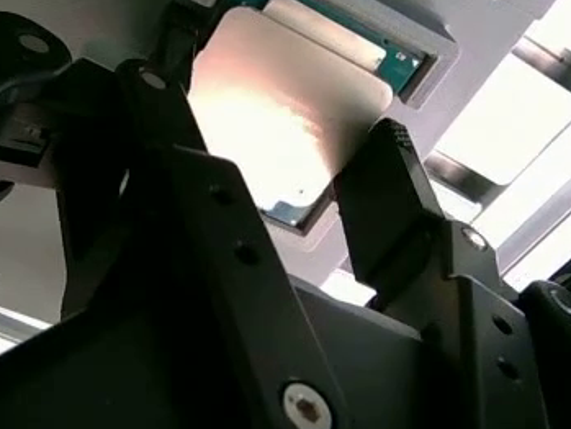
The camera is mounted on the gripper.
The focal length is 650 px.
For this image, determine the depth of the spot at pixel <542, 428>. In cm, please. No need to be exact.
about 8 centimetres
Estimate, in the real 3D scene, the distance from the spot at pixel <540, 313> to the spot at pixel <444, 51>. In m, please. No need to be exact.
about 0.06 metres
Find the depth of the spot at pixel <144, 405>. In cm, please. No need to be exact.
about 7 centimetres
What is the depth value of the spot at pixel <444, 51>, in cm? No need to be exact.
about 14 centimetres
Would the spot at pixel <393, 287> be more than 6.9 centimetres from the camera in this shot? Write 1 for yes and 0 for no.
1
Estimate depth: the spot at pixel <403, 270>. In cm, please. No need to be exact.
about 13 centimetres
